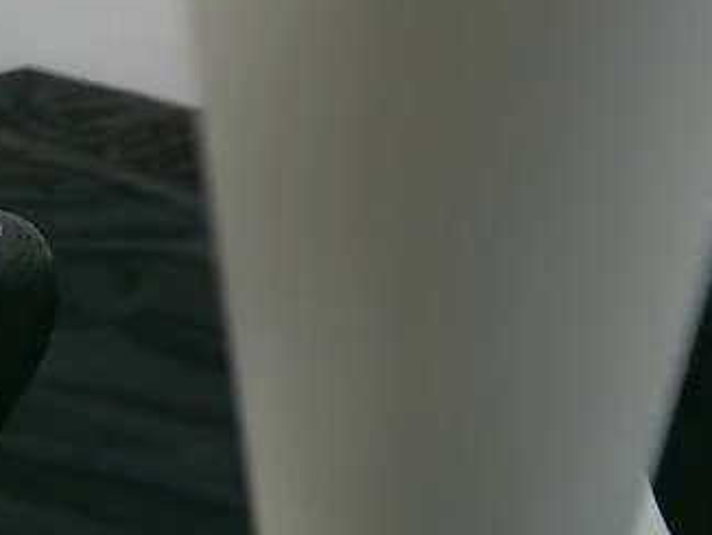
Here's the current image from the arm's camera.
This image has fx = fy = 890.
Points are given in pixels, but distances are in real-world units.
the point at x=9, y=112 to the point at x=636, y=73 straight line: 0.73 meters.
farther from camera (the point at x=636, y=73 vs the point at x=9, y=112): The point at x=9, y=112.
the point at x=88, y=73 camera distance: 0.75 meters.
